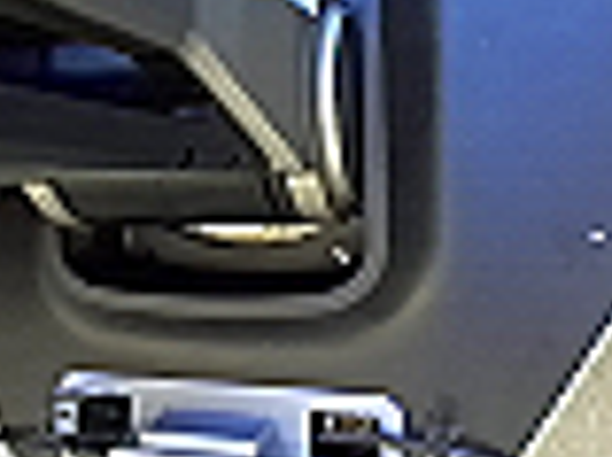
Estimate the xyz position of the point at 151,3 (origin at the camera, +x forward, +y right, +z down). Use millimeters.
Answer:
(214, -49, -71)

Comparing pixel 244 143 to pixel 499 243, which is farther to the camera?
pixel 499 243

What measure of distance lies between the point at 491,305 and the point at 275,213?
0.123 m

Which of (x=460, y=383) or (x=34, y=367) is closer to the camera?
(x=460, y=383)

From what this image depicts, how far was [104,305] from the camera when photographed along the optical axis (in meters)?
0.420

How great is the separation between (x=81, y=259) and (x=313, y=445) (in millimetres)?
186

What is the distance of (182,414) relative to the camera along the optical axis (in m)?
0.418

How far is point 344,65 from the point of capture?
328 millimetres

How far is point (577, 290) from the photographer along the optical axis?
0.356m

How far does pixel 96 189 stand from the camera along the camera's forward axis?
36.1 centimetres

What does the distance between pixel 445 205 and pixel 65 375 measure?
26.1 centimetres

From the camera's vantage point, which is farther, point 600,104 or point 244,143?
point 600,104

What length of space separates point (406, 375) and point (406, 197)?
0.312 ft

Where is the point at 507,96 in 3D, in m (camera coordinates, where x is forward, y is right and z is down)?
(0.365, 0.104, -0.069)

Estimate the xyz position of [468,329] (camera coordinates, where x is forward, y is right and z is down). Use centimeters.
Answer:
(36.8, 8.4, 5.2)

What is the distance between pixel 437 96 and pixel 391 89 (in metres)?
0.025

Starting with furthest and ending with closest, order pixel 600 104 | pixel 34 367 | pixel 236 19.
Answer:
pixel 34 367 > pixel 600 104 > pixel 236 19

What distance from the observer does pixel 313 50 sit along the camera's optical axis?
1.012ft

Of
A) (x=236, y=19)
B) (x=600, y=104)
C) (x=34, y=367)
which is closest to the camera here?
(x=236, y=19)

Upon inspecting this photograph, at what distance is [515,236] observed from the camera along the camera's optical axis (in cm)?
36.2

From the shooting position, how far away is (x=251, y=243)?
1.442 feet

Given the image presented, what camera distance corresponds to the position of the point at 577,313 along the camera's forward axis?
13.99 inches
